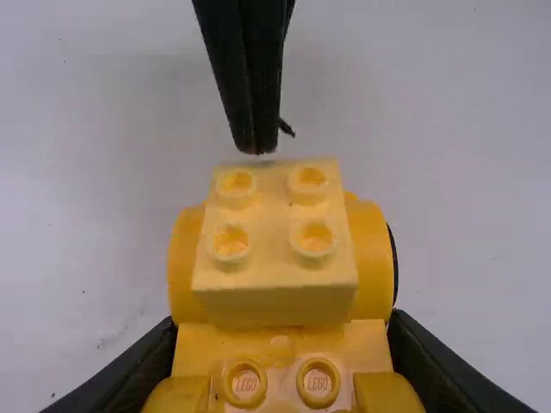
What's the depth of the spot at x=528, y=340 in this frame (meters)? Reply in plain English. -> The depth of the spot at x=528, y=340 is 0.099 m.
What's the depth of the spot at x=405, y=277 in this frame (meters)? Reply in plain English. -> The depth of the spot at x=405, y=277 is 0.111 m.
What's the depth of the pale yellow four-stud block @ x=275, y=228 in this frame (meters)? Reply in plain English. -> The depth of the pale yellow four-stud block @ x=275, y=228 is 0.071 m.
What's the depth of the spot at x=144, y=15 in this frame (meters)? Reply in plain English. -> The depth of the spot at x=144, y=15 is 0.214 m.
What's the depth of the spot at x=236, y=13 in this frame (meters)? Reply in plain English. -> The depth of the spot at x=236, y=13 is 0.061 m.
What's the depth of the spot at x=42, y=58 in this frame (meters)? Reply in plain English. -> The depth of the spot at x=42, y=58 is 0.191 m.
